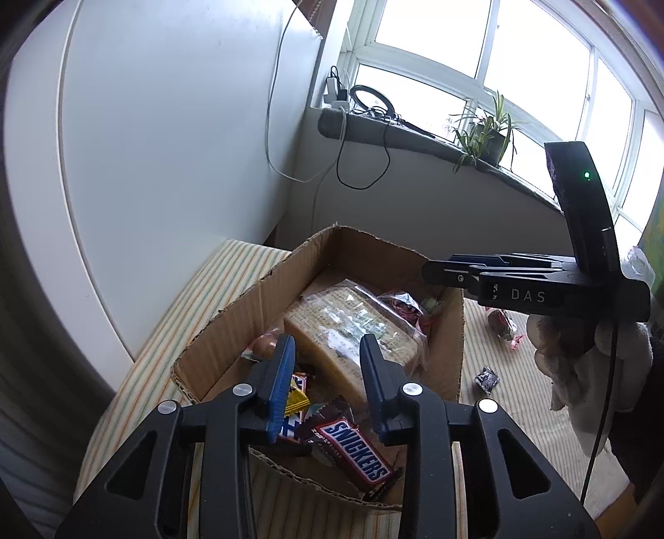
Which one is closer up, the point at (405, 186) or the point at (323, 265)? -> The point at (323, 265).
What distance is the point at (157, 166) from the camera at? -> 16.3 centimetres.
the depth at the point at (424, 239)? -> 71.7 centimetres.
